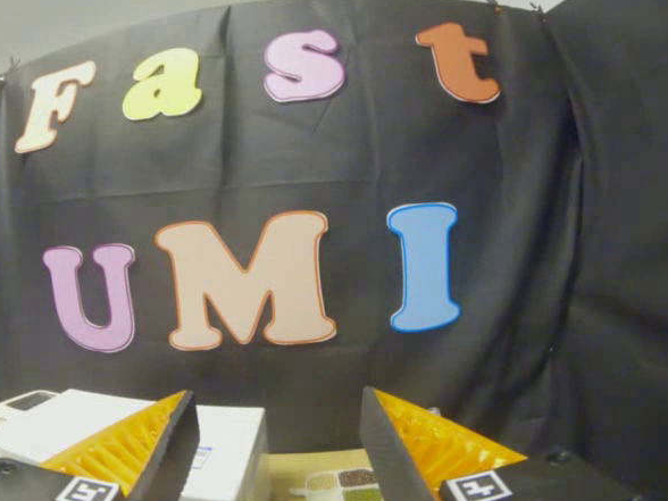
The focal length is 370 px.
proximity winner the spot at (188,492) vs the spot at (117,31) ... the spot at (188,492)
distance the spot at (117,31) to the spot at (238,63) ... 46.4 centimeters
the spot at (518,426) / the spot at (242,198) distance ... 97.5 centimeters
the spot at (558,391) to the spot at (559,370) straight line ... 6.5 centimeters
camera range to the spot at (238,63) ... 75.8 centimeters
camera-to-spot at (518,426) distance ... 79.3 centimeters
the spot at (558,391) depth ... 75.9 centimeters
